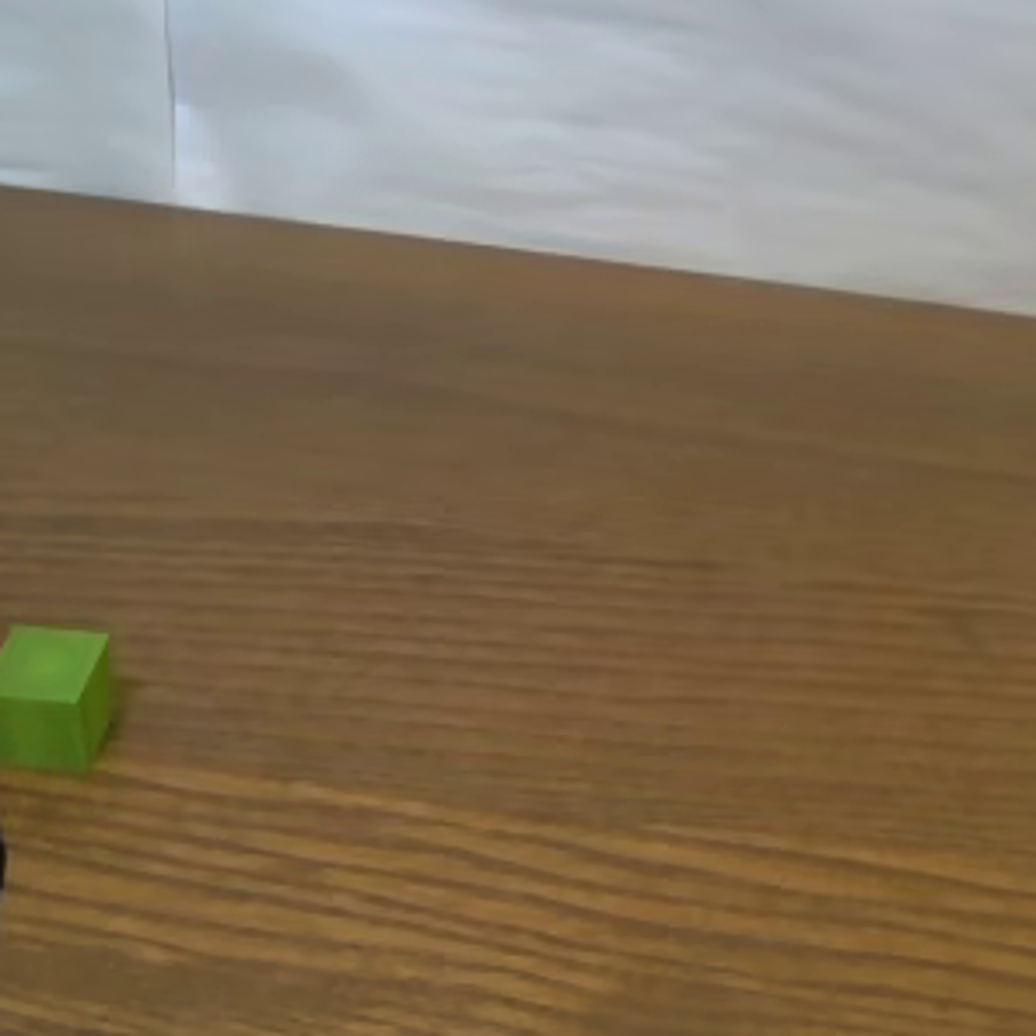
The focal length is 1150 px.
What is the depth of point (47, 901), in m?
0.270
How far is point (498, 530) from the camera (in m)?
0.419
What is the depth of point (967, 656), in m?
0.386
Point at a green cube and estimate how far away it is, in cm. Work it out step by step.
Pixel: (43, 698)
Opposite edges: (39, 767), (52, 627)
Size in pixels = sqrt((52 - 39)^2 + (767 - 627)^2) = 141 px
Real size: about 3.7 cm
Distance = focal length * real size / size in pixels = 1150 * 3.7 / 141 = 30.2 cm
